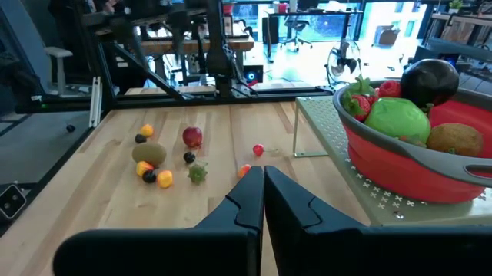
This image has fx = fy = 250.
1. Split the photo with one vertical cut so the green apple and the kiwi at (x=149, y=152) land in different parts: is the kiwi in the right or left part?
left
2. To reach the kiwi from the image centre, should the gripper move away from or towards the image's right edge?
away from
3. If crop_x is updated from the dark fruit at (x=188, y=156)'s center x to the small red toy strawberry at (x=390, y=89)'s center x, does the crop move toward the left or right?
right
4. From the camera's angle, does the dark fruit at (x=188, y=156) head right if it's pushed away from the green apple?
no
